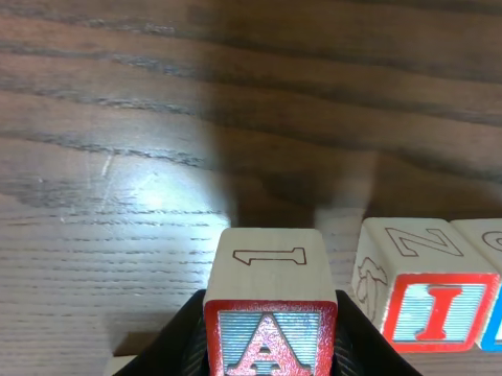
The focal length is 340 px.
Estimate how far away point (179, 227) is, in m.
0.12
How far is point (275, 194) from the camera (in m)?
0.11
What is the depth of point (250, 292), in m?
0.08
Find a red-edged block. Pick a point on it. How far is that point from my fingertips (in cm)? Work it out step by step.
Where the fingertips would meet: pixel (263, 308), depth ≈ 9.5 cm
Red-edged block: pixel (449, 320), depth ≈ 9.5 cm
Forward = object depth - fingertip depth = 9.5 - 9.5 = 0.0 cm
Right of the fingertips ≈ 5.2 cm
Down from the fingertips ≈ 0.4 cm
Total distance = √(forward² + right² + down²) = √(0.0² + 5.2² + 0.4²) = 5.2 cm
